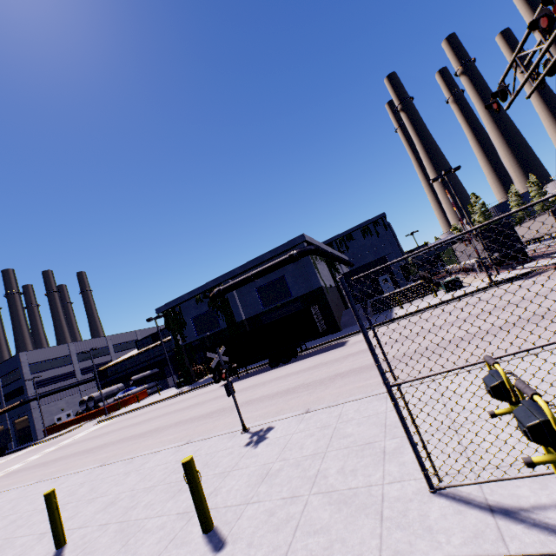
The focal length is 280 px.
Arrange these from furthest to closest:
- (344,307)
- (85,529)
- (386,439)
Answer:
(344,307), (85,529), (386,439)

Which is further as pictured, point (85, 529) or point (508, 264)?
point (508, 264)

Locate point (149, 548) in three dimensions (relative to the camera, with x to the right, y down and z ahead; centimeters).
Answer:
(-225, 475, 488)

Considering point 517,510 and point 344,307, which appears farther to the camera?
point 344,307

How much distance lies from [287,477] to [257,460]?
1.50 metres

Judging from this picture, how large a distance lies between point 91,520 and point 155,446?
20.6ft

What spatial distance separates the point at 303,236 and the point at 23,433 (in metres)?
60.4

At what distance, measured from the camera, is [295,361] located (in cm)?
2153

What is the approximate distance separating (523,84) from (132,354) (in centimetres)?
6168

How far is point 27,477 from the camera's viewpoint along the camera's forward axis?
17609 millimetres

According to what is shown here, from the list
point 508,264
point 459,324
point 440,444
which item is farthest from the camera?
point 508,264

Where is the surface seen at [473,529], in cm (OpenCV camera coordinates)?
(211, 270, 299)

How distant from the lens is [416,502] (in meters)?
3.63

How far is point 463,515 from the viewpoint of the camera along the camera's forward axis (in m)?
3.19

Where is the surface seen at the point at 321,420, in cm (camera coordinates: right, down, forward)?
(119, 386, 755)

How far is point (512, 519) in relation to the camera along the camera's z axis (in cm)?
293

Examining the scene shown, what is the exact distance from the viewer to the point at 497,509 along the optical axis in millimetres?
3107

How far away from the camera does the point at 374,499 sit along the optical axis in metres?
3.97

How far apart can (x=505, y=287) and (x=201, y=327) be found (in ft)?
99.5

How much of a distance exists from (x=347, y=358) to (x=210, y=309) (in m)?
22.6

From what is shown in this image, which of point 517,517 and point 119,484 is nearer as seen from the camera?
point 517,517

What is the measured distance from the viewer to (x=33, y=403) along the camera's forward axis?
4766cm

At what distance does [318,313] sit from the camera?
23.7 m
